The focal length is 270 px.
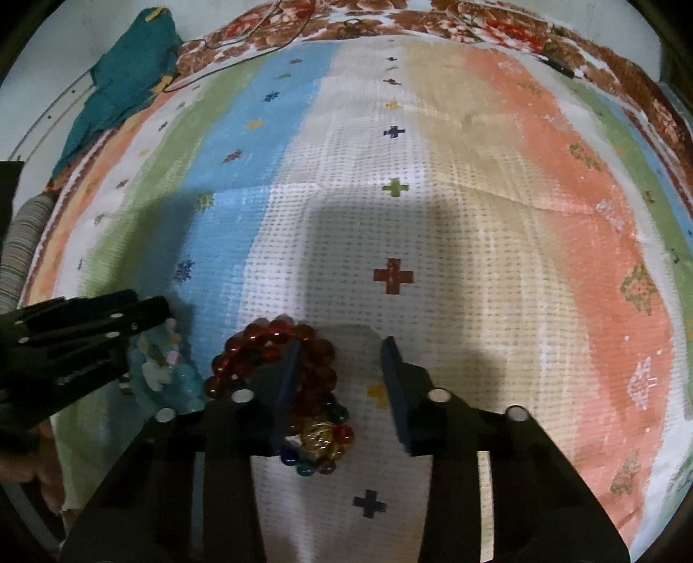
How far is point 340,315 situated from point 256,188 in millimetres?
115

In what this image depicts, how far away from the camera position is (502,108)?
0.629ft

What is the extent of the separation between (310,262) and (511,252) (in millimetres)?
113

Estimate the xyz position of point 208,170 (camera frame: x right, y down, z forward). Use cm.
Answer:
(-12.4, -10.1, 20.2)

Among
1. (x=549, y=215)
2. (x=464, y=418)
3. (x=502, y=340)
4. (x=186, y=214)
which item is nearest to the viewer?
(x=464, y=418)

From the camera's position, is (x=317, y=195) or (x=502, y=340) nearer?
(x=502, y=340)

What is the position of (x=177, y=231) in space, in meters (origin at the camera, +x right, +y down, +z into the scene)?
(-0.132, -0.040, 0.178)

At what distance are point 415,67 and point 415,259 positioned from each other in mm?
283

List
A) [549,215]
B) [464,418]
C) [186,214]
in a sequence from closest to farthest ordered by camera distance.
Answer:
[464,418] < [549,215] < [186,214]

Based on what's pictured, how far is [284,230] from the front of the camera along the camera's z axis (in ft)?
0.511

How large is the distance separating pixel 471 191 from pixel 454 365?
0.344 feet

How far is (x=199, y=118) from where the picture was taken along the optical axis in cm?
26.0

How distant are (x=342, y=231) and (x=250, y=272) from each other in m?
0.058

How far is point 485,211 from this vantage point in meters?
0.139

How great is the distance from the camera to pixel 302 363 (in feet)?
0.371

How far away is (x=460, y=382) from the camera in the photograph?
10.9 centimetres

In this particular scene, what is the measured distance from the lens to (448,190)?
14.8cm

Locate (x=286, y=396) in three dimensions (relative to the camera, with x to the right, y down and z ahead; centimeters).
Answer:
(-1.9, 3.7, 8.1)

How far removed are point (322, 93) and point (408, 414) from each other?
289 mm

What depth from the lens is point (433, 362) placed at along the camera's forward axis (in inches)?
4.52

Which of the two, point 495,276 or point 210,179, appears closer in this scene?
point 495,276

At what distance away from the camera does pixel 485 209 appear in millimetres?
140

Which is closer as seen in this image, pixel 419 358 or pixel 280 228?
pixel 419 358
